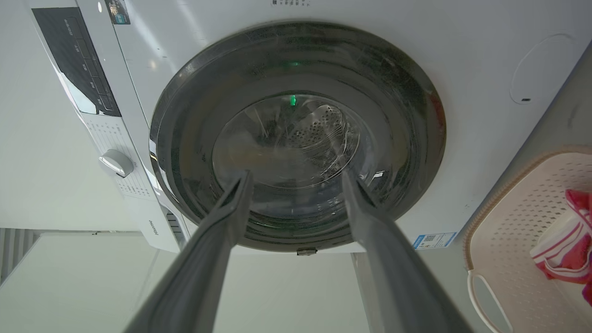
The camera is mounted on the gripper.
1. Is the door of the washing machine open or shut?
Shut
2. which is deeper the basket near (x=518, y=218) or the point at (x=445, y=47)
basket near (x=518, y=218)
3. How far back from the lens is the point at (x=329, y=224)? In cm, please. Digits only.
53.9
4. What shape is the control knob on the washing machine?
Round
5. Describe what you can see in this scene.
A white front-loading washing machine with a dark-rimmed door fills most of the view, appearing turned on its side because of the camera angle. A pale plastic basket with red and white fabric in it is at the right edge. Two blurry gripper fingers reach in from the bottom.
